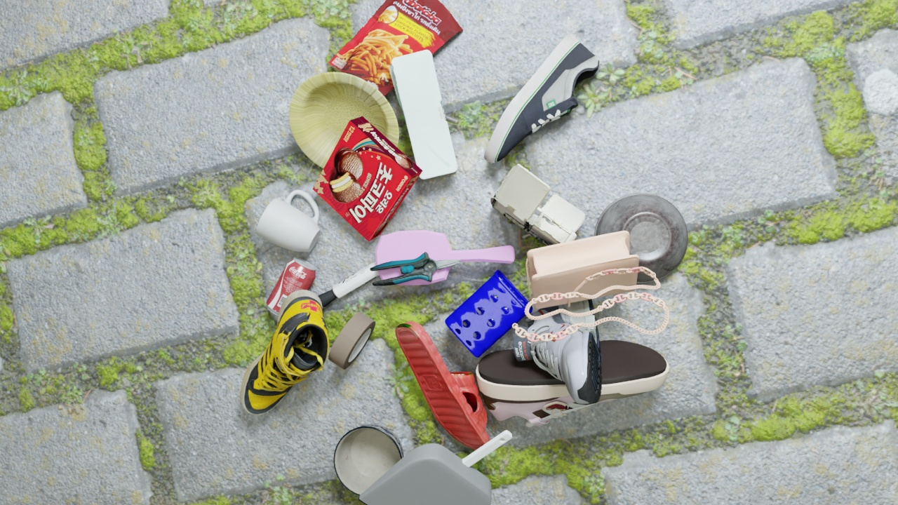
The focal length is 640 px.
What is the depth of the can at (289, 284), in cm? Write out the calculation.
Opposite edges: (308, 262), (275, 319)
Actual size across the view: about 11.4 cm
Apparent size = sqrt((308 - 275)^2 + (319 - 262)^2) = 66 px
Distance from the camera = focal length * actual size / apparent size = 640 * 11.4 / 66 = 110.5 cm
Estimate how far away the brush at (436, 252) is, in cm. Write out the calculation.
Opposite edges: (375, 257), (514, 257)
Actual size across the view: about 23.0 cm
Apparent size = 514 - 375 = 139 px
Distance from the camera = focal length * actual size / apparent size = 640 * 23.0 / 139 = 105.9 cm
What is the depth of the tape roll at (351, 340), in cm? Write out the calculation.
Opposite edges: (368, 316), (335, 364)
Actual size across the view: about 9.5 cm
Apparent size = sqrt((368 - 335)^2 + (364 - 316)^2) = 58 px
Distance from the camera = focal length * actual size / apparent size = 640 * 9.5 / 58 = 104.8 cm
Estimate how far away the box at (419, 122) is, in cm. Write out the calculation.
Opposite edges: (409, 54), (438, 177)
Actual size across the view: about 20.3 cm
Apparent size = sqrt((438 - 409)^2 + (177 - 54)^2) = 126 px
Distance from the camera = focal length * actual size / apparent size = 640 * 20.3 / 126 = 103.1 cm
